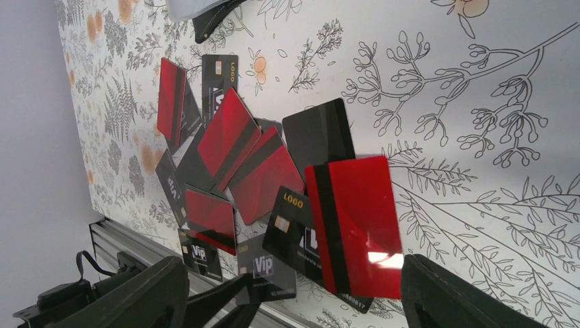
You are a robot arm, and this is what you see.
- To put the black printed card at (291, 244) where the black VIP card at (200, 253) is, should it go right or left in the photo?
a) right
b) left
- b) left
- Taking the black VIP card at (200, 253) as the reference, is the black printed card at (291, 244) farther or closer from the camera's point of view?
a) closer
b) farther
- a) closer
